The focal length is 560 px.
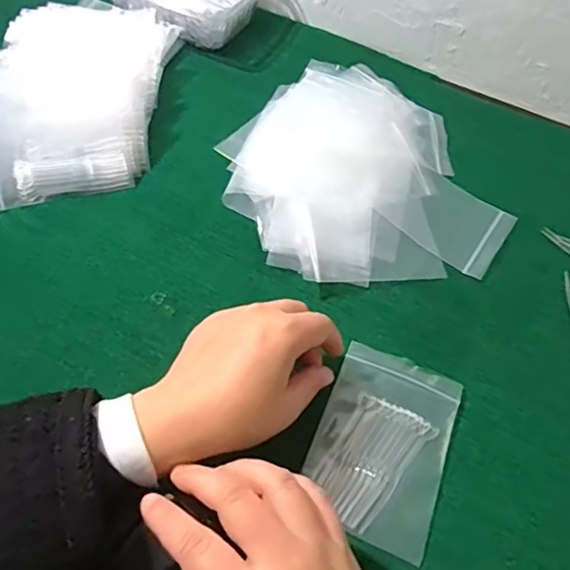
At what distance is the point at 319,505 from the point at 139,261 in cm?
24.0

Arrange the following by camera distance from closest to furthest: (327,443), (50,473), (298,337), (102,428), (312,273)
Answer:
1. (50,473)
2. (102,428)
3. (298,337)
4. (327,443)
5. (312,273)

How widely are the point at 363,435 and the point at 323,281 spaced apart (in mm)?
116

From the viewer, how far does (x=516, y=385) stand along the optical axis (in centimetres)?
40.4

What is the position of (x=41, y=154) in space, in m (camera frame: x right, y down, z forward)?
(-0.201, -0.108, 0.447)

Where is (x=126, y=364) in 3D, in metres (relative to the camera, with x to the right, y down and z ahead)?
(-0.110, 0.055, 0.382)

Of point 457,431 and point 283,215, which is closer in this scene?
point 457,431

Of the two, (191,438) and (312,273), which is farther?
(312,273)

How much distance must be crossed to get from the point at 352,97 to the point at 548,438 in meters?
0.33

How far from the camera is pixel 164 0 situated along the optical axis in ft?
1.86

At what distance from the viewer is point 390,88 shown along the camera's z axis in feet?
1.80

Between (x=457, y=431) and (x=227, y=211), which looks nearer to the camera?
(x=457, y=431)

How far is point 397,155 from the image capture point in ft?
1.64

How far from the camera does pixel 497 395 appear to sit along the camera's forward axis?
1.309 ft

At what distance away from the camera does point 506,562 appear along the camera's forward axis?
0.34 m

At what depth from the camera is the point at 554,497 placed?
14.22 inches

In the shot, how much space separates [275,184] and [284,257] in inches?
2.61

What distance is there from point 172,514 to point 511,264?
0.33 metres

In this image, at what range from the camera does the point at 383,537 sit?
335 millimetres

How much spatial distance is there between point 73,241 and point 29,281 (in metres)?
0.05

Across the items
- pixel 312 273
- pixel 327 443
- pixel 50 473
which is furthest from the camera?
pixel 312 273

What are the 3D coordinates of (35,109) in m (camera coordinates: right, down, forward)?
(-0.208, -0.147, 0.452)

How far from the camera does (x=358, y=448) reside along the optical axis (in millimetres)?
363
